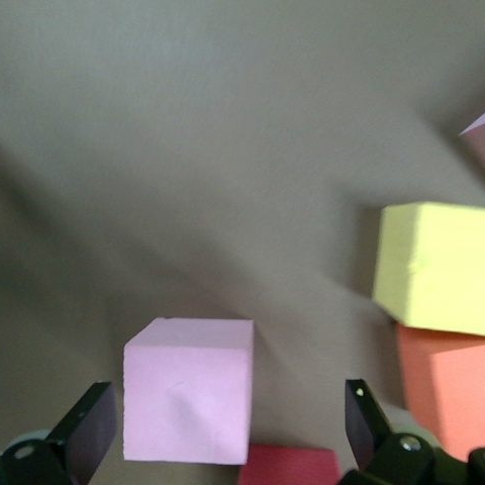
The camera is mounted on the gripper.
Q: If I'm the end effector, what's the offset to the pink block seen at (189, 389) from my fingertips?
A: Left: 0.021 metres, then down: 0.012 metres, then forward: 0.022 metres.
Q: Quick sanity check: is the red block seen at (289, 467) closer than 0.22 metres to the end effector tips? Return a boolean.
A: True
